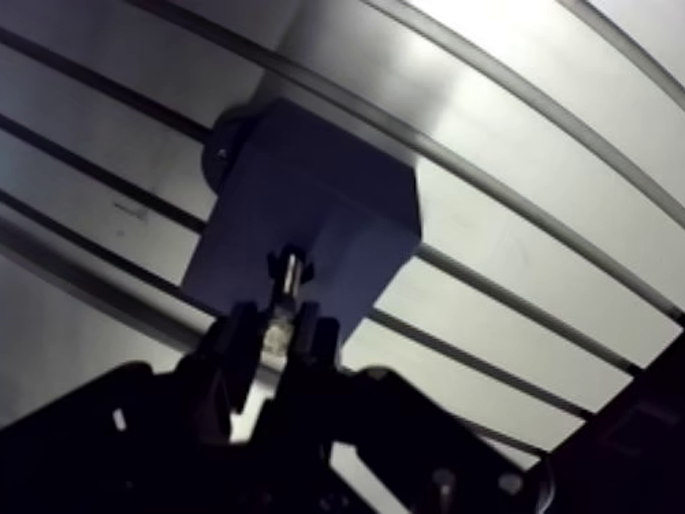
Which object has the greater depth, the spot at pixel (265, 201) or the spot at pixel (85, 328)?

spot at pixel (85, 328)

farther from camera: the spot at pixel (430, 246) or the spot at pixel (563, 137)?

spot at pixel (430, 246)

How far does the spot at pixel (497, 274) lie from the point of view of this shot? In mm, please. Just the number.

280

What's the distance to the spot at pixel (285, 167) from the camera position? In mm, please. Just the number.

186

does the spot at pixel (235, 126) exceed 150 mm in distance from the camera

Yes.

I need the actual distance from the spot at pixel (235, 126) to the spot at pixel (563, 137), not the on-screen one. In mm, please. Just the number.

160

